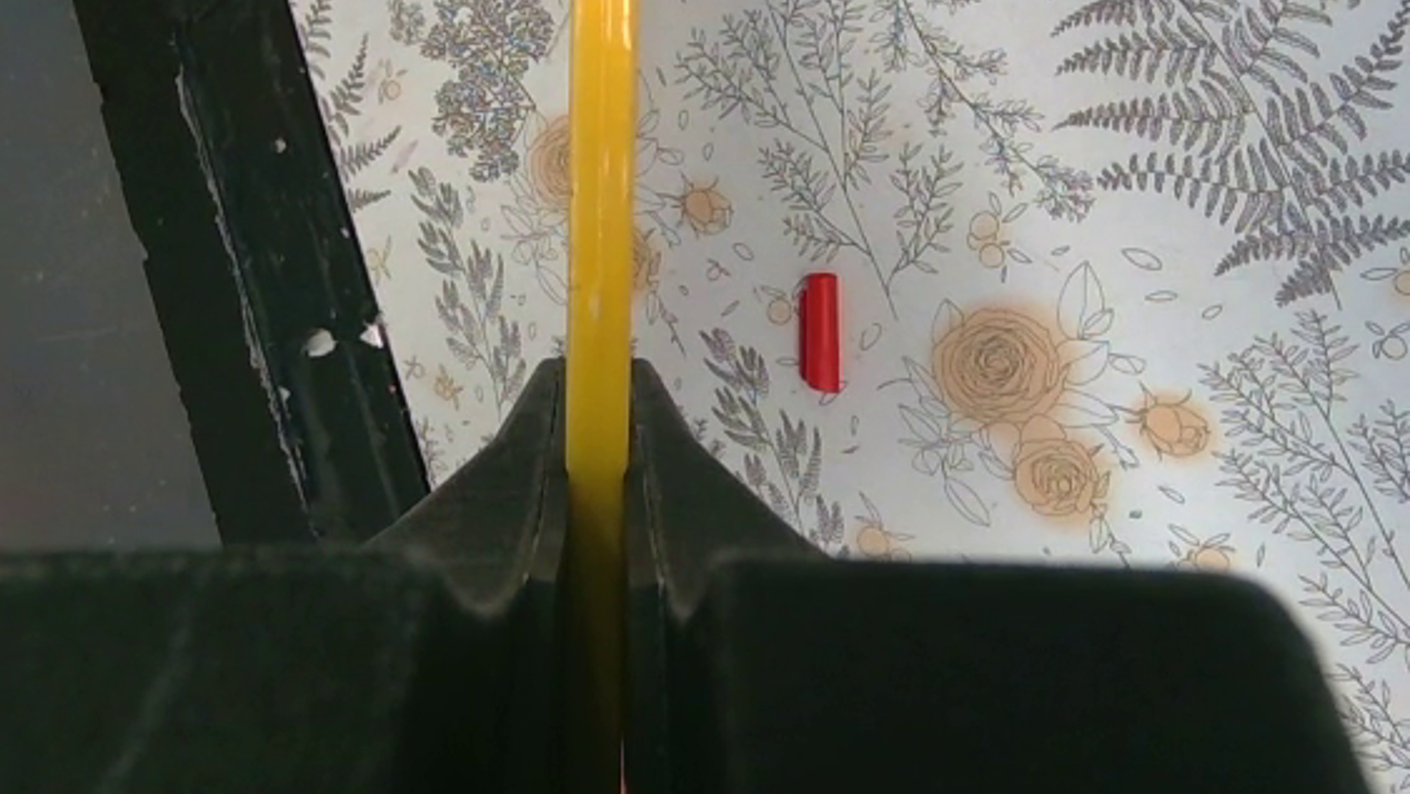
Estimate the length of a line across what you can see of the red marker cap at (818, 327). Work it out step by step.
Physical size ≈ 4.3 cm
Edges: (817, 271), (820, 391)
Size in the image = √((820 − 817)² + (391 − 271)²) = 120 px
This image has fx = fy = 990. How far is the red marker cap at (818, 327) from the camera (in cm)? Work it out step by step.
Distance = focal length × physical size ÷ size in the image = 990 × 4.3 ÷ 120 = 35.5 cm
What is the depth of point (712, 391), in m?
0.373
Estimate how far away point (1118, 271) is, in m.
0.319
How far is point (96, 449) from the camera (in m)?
0.495
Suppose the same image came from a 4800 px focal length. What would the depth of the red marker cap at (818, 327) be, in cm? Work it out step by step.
Distance = focal length × physical size ÷ size in the image = 4800 × 4.3 ÷ 120 = 172.0 cm
